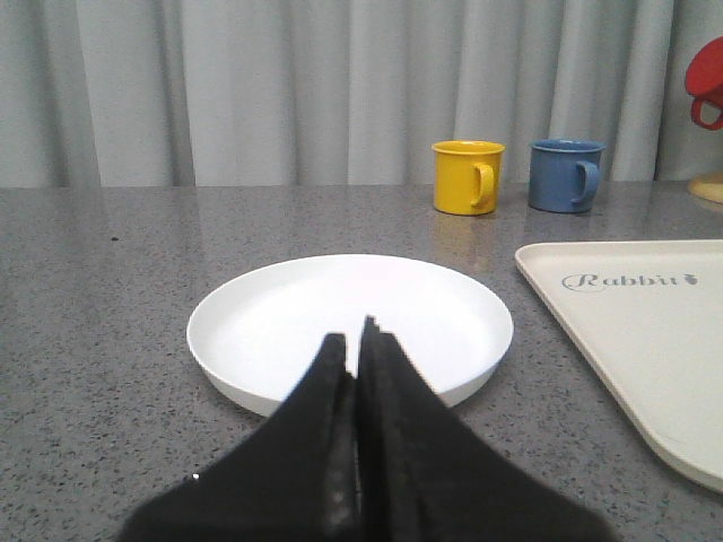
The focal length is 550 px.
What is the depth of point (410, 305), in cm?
38.1
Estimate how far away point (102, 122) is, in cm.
69.8
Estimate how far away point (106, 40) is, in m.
0.665
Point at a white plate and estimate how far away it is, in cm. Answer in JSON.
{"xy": [261, 328], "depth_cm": 34.8}
